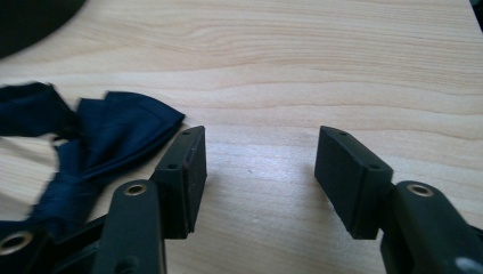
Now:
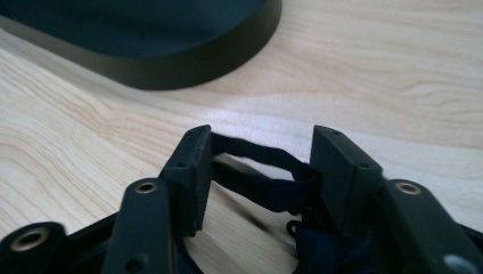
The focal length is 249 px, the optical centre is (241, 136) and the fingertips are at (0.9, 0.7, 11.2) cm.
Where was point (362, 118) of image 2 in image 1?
[150, 61]
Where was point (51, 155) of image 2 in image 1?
out of view
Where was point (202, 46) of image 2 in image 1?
out of view
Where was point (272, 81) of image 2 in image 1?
[76, 46]
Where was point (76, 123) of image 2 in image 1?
out of view
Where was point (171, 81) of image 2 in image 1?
out of view
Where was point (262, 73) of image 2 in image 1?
[67, 42]
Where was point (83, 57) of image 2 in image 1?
out of view
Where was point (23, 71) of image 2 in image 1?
out of view
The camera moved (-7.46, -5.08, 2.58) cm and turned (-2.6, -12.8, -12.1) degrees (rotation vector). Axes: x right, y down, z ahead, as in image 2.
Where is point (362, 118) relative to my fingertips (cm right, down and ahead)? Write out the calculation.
Match in image 1: (150, 61)
Lens distortion: small
Without the rotation = (150, 61) rotated by (2.6, 12.8, 12.1) degrees = (226, 41)
Parallax in x = 226 − 362 = -136 px
Pixels from centre = 226 − 241 = -15 px
Depth = (focal length × move right − pixels from centre × move ahead) ÷ parallax = (249 × (-7.46) − (-15) × 2.58) ÷ (-136) = (-1857.54 − (-38.7)) ÷ (-136) = -1818.84 ÷ (-136) = 13.4 cm
Right of the camera = (x − centre x) × depth ÷ focal length = (362 − 241) × 13.4 ÷ 249 = 6.5 cm
Down from the camera = (y − centre y) × depth ÷ focal length = (118 − 136) × 13.4 ÷ 249 = -1.0 cm
From the fingertips = (right, down, depth) − fingertips = (6.5, -1.0, 13.4) − (0.9, 0.7, 11.2) = (5.6, -1.7, 2.2) cm
Is that point where the fingertips would close? no
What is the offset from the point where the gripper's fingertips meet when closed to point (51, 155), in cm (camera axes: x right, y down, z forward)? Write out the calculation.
Match in image 1: out of view, so can't triangulate
Depth ≈ 14.7 cm
Right of the camera = (x − centre x) × depth ÷ focal length = (51 − 241) × 14.7 ÷ 249 = -11.2 cm
Down from the camera = (y − centre y) × depth ÷ focal length = (155 − 136) × 14.7 ÷ 249 = 1.1 cm
From the fingertips = (right, down, depth) − fingertips = (-11.2, 1.1, 14.7) − (0.9, 0.7, 11.2) = (-12.1, 0.4, 3.5) cm
Is that point where the fingertips would close? no
